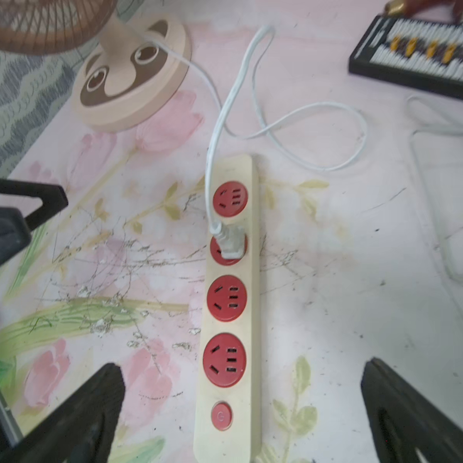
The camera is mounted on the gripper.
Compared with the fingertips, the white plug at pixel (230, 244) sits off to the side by 0.4 inches to the left.
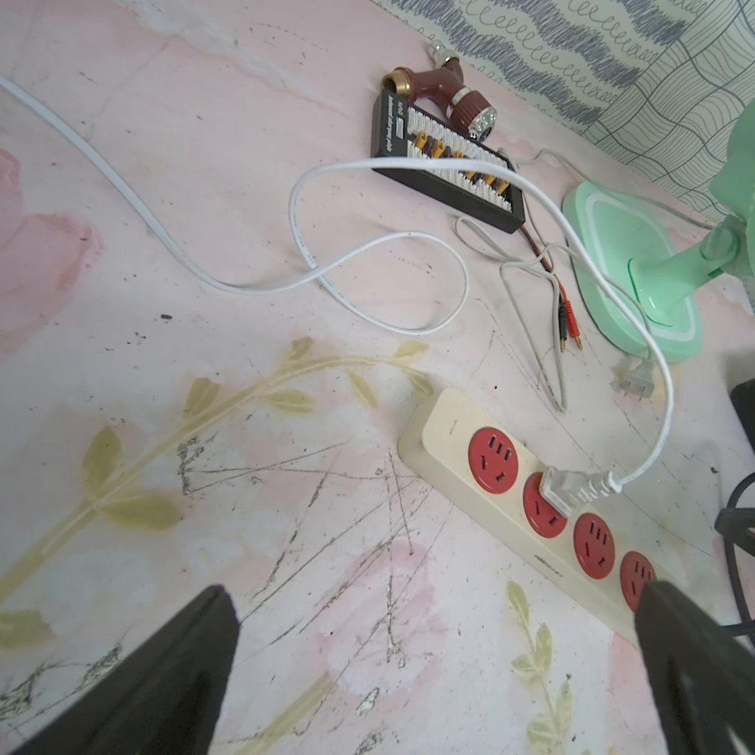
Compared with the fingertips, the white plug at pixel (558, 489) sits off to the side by 2.9 inches to the right.
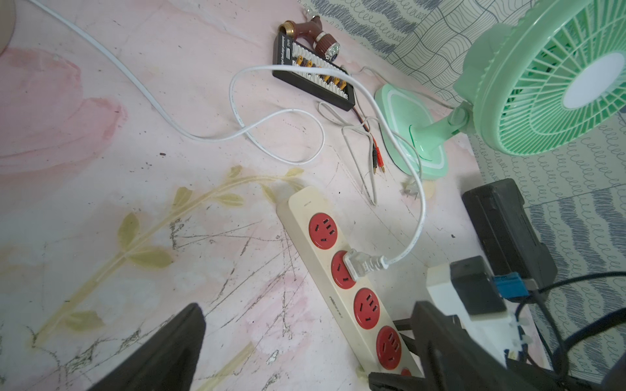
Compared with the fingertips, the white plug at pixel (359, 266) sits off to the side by 2.1 inches to the right.
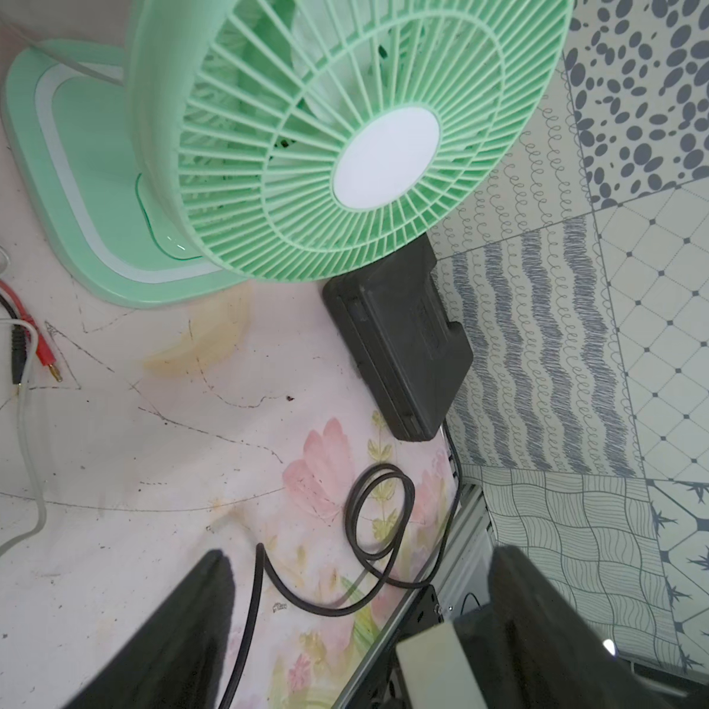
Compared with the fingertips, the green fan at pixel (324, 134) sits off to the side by 0.6 inches to the left.
